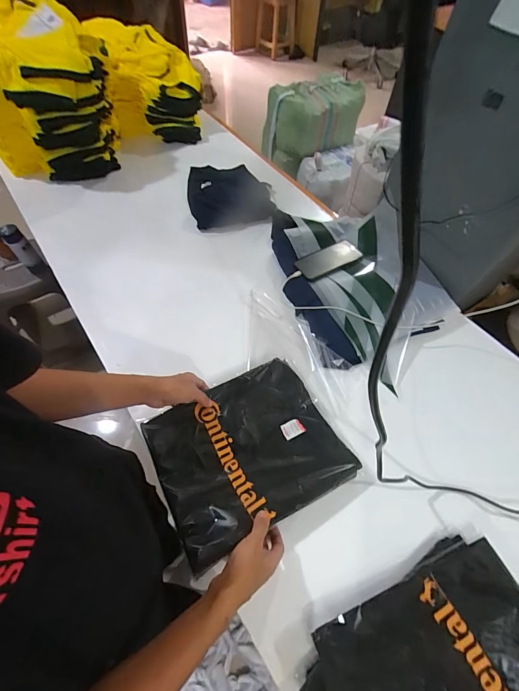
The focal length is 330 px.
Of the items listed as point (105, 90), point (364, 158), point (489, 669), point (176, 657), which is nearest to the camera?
point (176, 657)

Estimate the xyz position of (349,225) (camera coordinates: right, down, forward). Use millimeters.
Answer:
(243, -325, 901)

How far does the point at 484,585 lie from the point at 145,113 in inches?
61.36

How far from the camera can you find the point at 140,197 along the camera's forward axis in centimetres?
110.0

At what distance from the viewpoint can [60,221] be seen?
1116 mm

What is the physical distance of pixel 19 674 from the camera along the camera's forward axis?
1.077 feet

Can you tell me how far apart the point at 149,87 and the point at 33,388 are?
3.684ft

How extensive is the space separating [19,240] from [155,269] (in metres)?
0.62

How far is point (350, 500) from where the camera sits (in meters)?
0.62

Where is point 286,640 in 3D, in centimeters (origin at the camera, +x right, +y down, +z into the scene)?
(4.1, 44.9, 50.7)

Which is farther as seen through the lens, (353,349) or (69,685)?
(353,349)

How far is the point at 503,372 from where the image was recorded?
31.29 inches

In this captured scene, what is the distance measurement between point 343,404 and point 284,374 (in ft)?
0.48

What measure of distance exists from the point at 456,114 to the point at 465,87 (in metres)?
0.04

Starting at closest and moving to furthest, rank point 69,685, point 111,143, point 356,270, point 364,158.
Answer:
point 69,685, point 356,270, point 111,143, point 364,158

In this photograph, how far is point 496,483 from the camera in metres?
0.65

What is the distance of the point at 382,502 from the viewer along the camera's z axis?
0.62 m

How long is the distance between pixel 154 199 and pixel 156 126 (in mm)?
339

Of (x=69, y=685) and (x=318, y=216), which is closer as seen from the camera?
(x=69, y=685)

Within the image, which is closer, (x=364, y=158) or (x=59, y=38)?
(x=59, y=38)

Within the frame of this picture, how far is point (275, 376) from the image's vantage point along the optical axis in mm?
704

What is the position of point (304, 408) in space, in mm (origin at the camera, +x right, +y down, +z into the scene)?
(91, 127, 673)

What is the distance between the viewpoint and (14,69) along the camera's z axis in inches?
33.40
